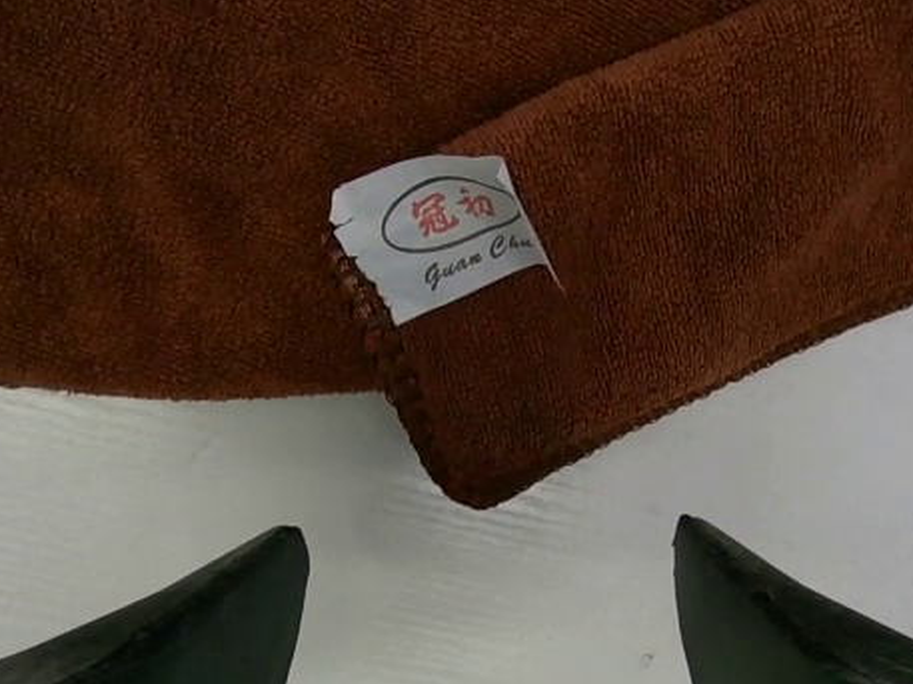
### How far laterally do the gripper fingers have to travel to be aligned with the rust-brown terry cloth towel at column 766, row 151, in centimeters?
5.5 centimetres to the right

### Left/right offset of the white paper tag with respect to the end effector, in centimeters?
1.0 centimetres to the left

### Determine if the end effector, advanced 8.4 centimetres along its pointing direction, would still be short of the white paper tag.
No

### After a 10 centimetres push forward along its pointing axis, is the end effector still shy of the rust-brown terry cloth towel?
No

